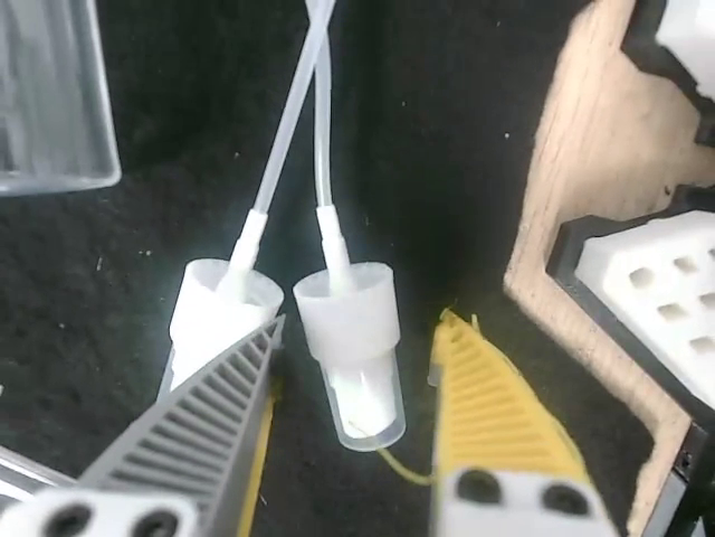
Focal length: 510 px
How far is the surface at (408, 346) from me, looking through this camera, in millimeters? 141 millimeters, roughly.
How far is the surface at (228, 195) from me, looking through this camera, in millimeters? 136 millimeters, roughly.
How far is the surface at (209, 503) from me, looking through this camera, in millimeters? 78 millimeters, roughly.
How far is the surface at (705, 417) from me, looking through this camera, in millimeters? 139 millimeters, roughly.
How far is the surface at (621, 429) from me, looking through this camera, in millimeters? 142 millimeters, roughly.
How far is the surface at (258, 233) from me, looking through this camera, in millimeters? 127 millimeters, roughly.
